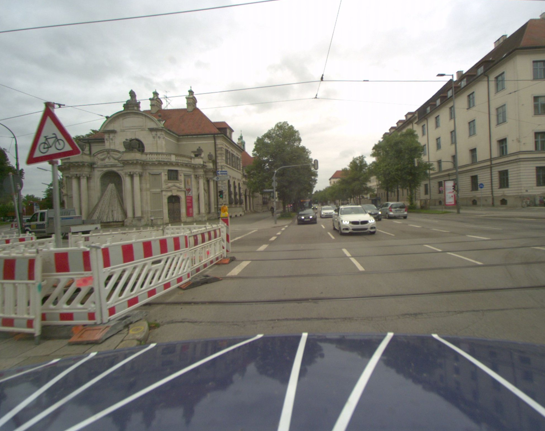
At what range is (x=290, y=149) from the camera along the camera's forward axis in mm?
32422

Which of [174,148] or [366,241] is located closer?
[366,241]

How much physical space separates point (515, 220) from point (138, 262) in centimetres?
2504

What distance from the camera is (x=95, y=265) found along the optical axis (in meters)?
3.49

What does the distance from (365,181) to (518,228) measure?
2256 inches

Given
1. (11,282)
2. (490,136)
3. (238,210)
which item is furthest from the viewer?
(238,210)

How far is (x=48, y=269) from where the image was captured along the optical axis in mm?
3506

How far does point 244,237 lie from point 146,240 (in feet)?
26.7

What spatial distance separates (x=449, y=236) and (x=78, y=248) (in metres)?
13.7

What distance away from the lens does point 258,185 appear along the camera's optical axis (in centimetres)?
3239

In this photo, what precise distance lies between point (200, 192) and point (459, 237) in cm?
3045

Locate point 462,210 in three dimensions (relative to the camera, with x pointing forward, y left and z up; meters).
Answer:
(30.69, -25.43, 0.58)

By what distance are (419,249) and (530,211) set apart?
89.5ft

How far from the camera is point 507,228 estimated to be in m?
13.2

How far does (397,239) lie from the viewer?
1110 centimetres

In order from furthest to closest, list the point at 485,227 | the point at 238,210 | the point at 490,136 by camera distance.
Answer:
the point at 238,210
the point at 490,136
the point at 485,227

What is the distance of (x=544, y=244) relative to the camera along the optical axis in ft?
26.0

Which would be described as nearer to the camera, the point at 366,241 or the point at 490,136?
the point at 366,241

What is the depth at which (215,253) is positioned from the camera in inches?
284

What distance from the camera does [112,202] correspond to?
30043mm

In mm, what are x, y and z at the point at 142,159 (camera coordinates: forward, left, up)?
(30291, 14257, 6314)

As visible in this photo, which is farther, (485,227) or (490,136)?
(490,136)

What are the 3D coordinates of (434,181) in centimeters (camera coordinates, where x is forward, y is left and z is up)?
(4538, -3178, 660)
